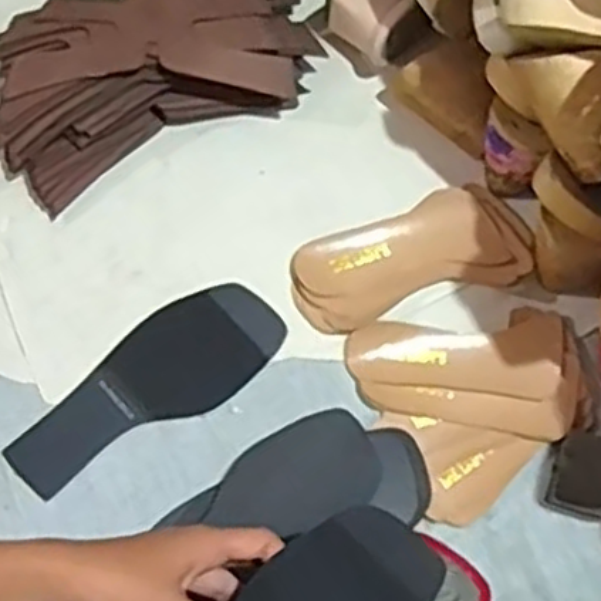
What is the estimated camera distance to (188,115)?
2.427 ft

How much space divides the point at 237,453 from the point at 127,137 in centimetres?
25.9

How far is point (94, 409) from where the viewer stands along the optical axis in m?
0.66

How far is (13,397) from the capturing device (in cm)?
65.4

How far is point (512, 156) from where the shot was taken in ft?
2.21

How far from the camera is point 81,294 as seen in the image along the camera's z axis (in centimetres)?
68.7

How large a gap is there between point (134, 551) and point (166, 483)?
0.16 meters

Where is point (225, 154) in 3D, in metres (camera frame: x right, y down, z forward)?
(-0.059, -0.115, 0.737)

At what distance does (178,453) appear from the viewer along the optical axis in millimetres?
653

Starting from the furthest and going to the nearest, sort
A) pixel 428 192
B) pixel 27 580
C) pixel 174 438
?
1. pixel 428 192
2. pixel 174 438
3. pixel 27 580

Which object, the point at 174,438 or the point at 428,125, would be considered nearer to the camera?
the point at 174,438

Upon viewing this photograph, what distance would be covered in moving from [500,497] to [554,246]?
0.18m

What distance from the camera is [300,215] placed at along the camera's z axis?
71.7 centimetres

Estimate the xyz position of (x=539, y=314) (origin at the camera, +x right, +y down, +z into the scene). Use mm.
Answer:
(176, 10, 703)

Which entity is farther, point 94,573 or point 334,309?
point 334,309

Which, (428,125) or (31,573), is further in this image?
(428,125)

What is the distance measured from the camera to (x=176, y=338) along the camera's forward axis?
68.1cm

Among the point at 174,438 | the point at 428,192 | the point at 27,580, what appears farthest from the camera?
the point at 428,192

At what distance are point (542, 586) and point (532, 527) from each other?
3.9 cm

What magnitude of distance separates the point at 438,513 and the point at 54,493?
26.4 cm

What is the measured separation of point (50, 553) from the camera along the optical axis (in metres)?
0.47

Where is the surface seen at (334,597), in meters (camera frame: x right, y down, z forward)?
(0.019, 0.162, 0.518)

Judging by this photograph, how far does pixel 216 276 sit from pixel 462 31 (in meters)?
0.25
